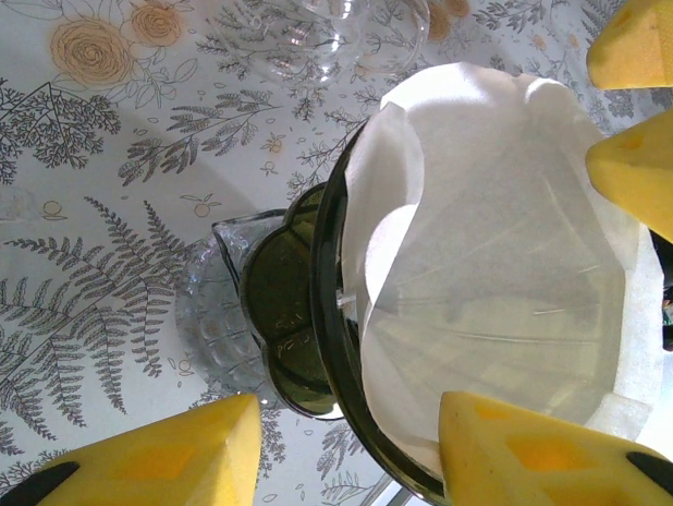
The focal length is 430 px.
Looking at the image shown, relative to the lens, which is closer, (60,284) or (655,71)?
(655,71)

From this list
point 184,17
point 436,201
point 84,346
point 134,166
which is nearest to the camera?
point 436,201

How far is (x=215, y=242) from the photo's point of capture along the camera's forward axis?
247mm

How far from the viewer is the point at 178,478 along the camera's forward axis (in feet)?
0.198

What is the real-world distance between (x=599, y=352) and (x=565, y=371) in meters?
0.012

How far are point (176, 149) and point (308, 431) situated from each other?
0.600 feet

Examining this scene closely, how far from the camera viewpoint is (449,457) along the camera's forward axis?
0.281 ft

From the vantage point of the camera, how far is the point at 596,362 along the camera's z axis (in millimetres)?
126

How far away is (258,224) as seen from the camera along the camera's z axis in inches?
6.48

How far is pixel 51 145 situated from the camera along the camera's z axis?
22.0cm

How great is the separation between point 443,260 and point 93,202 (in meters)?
0.185

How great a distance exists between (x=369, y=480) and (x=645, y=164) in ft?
0.782

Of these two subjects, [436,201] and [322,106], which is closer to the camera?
[436,201]

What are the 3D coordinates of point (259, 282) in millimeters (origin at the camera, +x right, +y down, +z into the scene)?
(-27, 11, 153)

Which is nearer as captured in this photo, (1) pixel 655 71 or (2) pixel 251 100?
(1) pixel 655 71

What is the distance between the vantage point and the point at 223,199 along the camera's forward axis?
25.4cm

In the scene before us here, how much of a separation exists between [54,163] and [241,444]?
0.207m

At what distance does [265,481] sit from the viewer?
0.236 meters

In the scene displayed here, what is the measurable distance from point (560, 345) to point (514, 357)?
15mm

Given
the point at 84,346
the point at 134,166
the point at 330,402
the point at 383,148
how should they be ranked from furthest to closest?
the point at 134,166 → the point at 84,346 → the point at 330,402 → the point at 383,148

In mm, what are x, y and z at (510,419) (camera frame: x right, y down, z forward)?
(31, 30, 74)

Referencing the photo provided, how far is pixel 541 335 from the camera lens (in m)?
0.135

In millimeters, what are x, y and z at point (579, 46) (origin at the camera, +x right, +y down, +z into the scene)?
(262, -222, 450)
